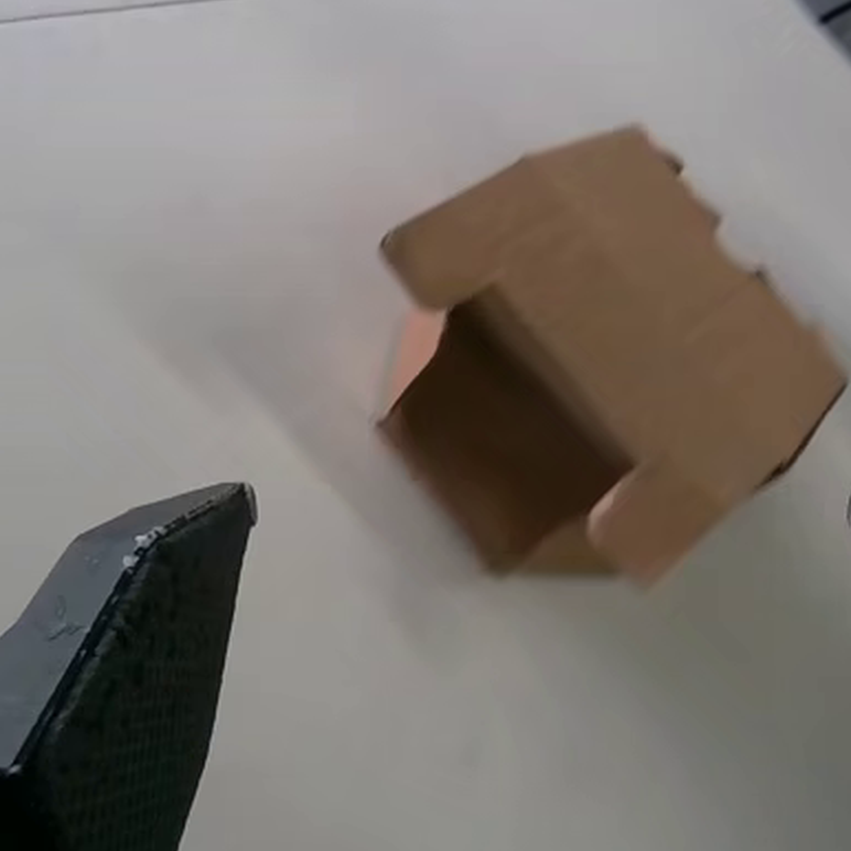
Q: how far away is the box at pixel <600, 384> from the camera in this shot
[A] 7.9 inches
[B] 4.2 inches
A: [A] 7.9 inches
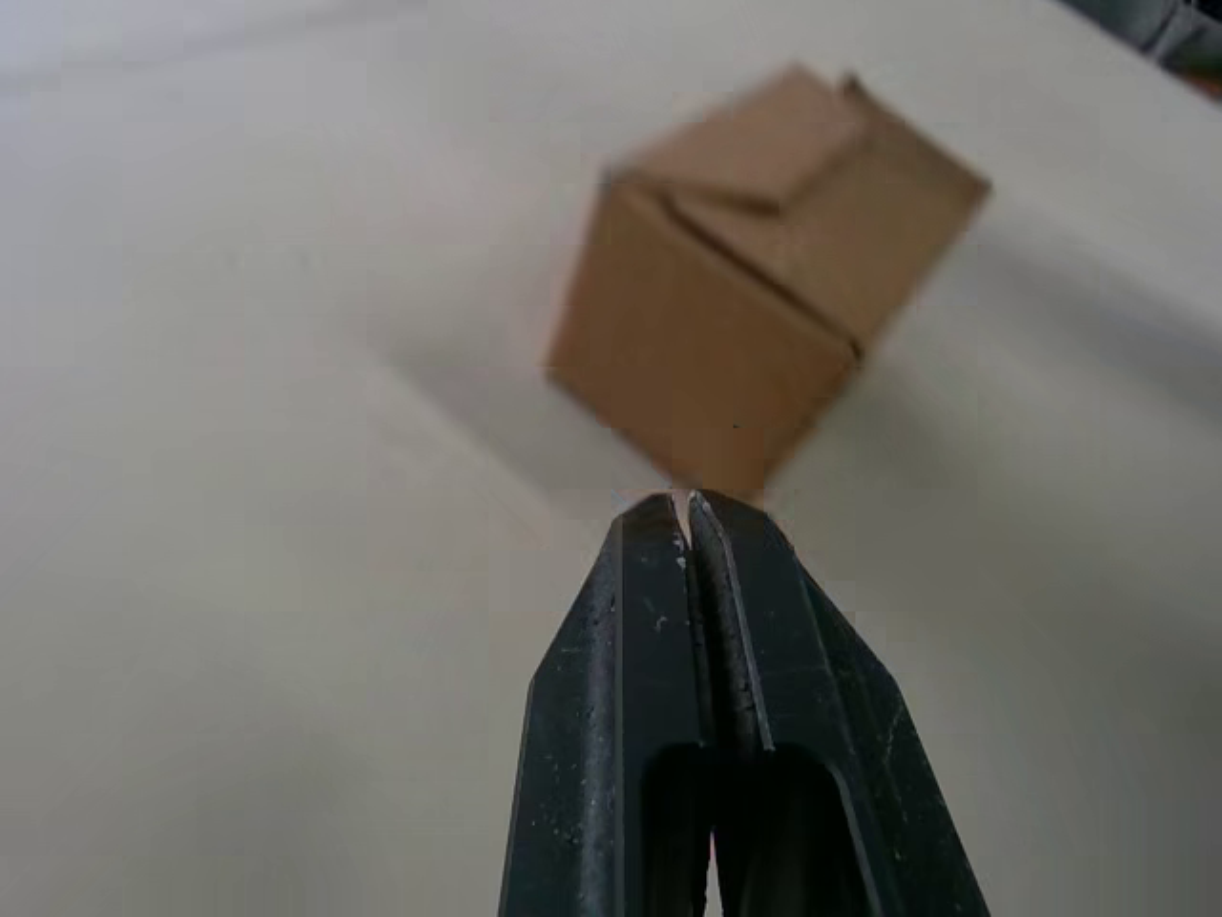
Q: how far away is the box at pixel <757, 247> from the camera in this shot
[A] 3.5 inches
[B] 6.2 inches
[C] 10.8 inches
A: [B] 6.2 inches
